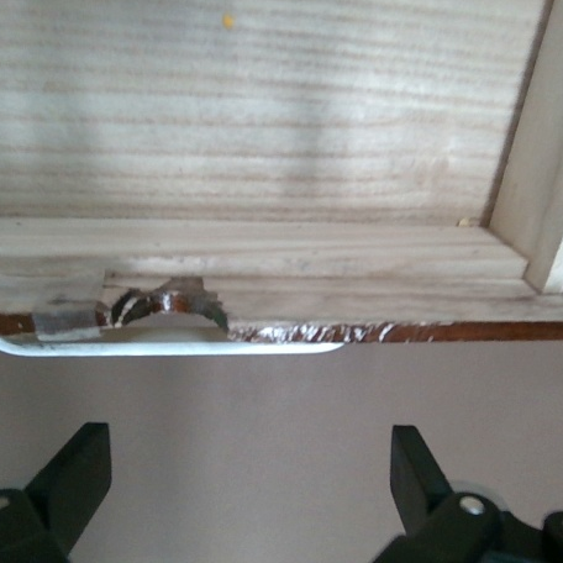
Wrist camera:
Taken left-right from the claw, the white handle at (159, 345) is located 41 mm left.
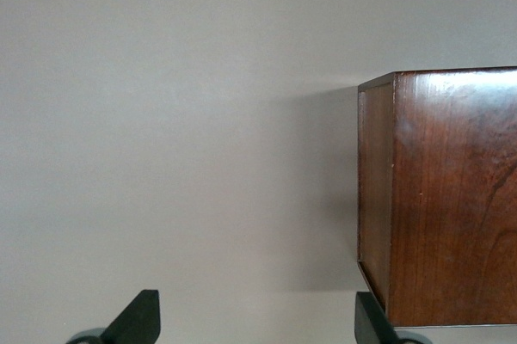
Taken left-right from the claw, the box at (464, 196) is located 249 mm right.
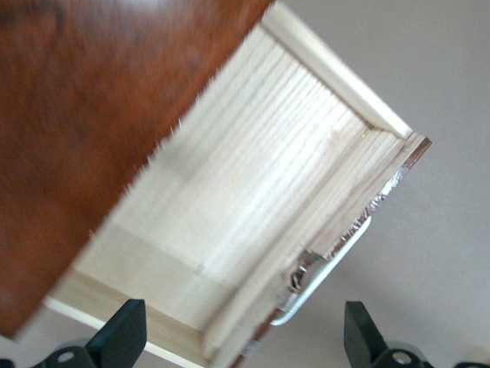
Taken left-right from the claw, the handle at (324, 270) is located 68 mm right.
